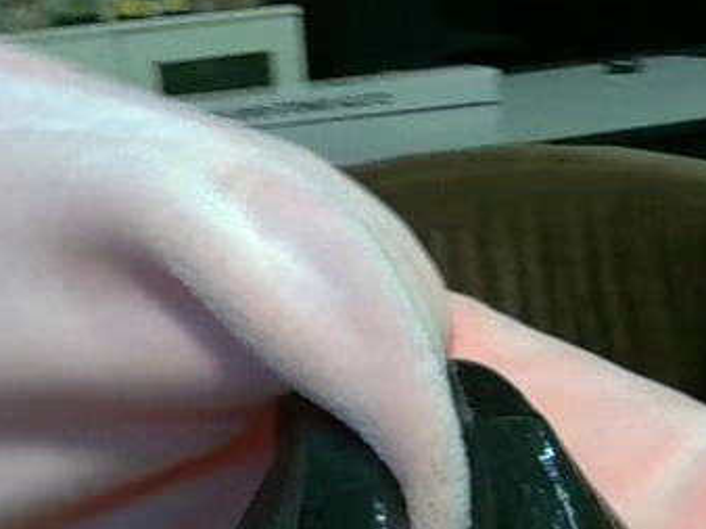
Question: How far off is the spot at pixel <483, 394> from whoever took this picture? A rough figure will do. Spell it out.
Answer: Seven centimetres

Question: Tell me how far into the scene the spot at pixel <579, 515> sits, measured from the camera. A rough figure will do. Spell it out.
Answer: Six centimetres

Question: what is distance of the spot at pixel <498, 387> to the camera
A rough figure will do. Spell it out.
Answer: Seven centimetres

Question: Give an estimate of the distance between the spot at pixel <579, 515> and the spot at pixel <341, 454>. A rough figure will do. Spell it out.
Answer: Two centimetres

